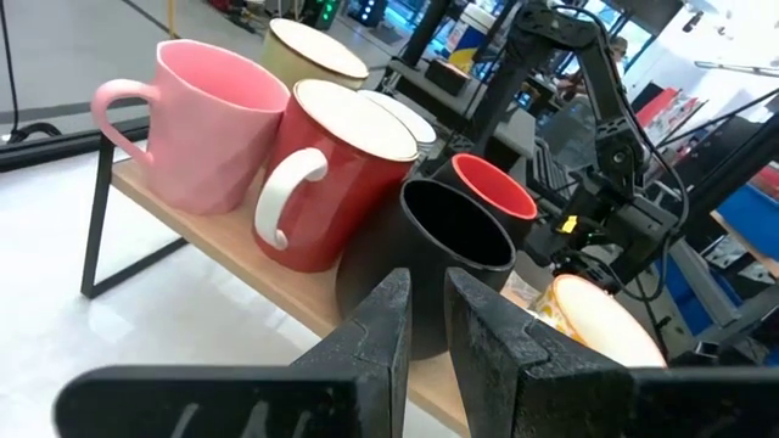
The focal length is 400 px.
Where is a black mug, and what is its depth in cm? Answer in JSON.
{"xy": [496, 184], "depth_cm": 37.4}
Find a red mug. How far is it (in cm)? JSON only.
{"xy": [345, 151], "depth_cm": 23.6}
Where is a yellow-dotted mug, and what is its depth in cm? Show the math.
Position in the image: (575, 305)
Edges: (545, 290), (661, 356)
Span in the image = √((661 − 545)² + (356 − 290)²) = 133 px
Physical span ≈ 8.9 cm
Depth = focal length × physical span / span in the image = 400 × 8.9 / 133 = 26.8 cm
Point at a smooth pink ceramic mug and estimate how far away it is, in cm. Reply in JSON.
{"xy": [199, 168], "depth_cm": 27.1}
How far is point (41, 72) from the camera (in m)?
1.947
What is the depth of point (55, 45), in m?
2.163
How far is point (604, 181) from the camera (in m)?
0.533
